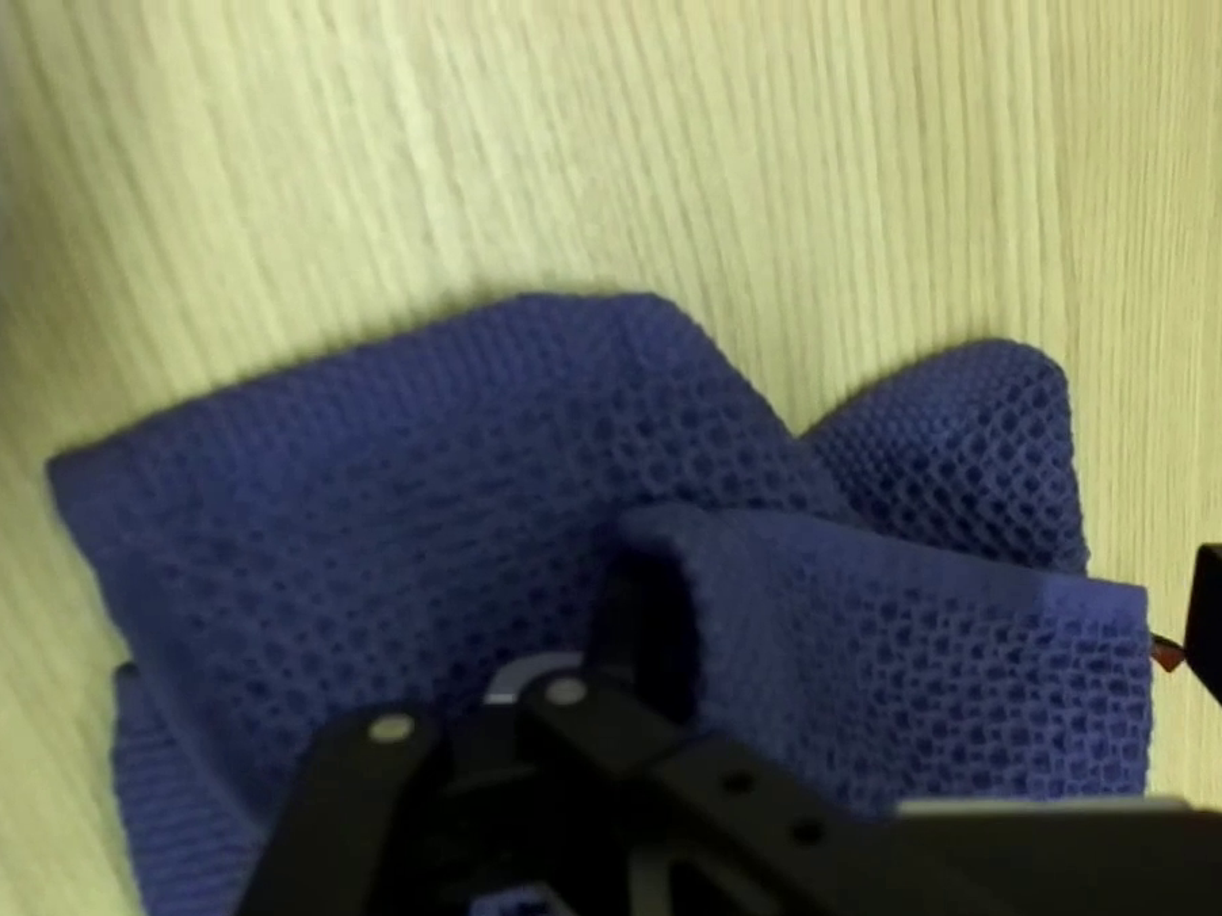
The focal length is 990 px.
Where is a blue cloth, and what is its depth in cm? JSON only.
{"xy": [352, 530], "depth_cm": 14.7}
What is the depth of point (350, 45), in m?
0.141
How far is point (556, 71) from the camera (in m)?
0.156
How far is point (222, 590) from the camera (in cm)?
14.2
